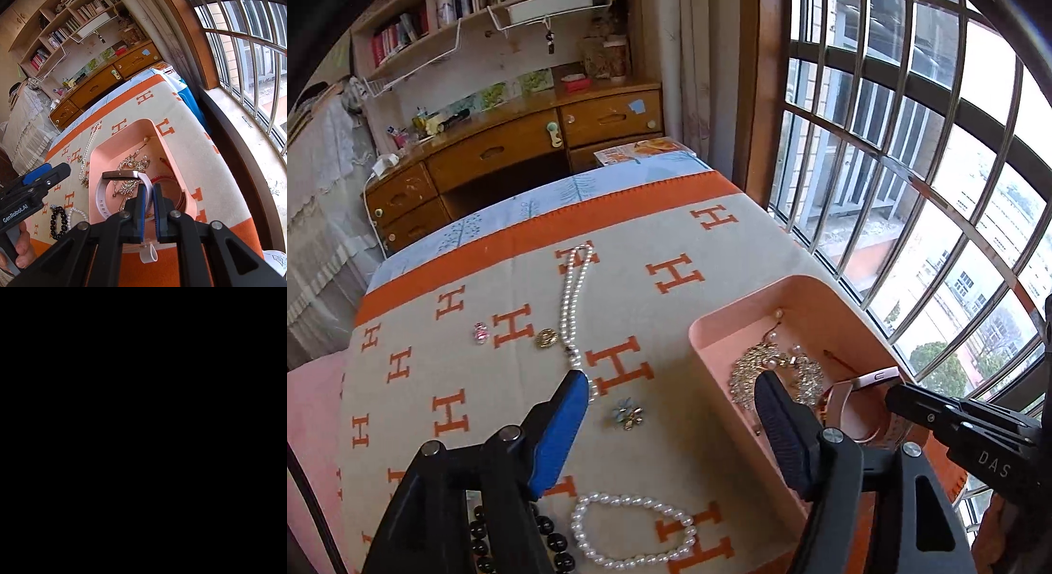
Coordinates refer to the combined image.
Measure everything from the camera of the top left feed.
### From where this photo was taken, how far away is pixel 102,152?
9.7 inches.

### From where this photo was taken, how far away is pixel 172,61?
33.9 inches.

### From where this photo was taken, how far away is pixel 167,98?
11.7 inches.

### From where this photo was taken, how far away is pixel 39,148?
49.1 inches.

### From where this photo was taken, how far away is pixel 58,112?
43.0 inches.

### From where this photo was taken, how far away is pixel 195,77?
34.7 inches.

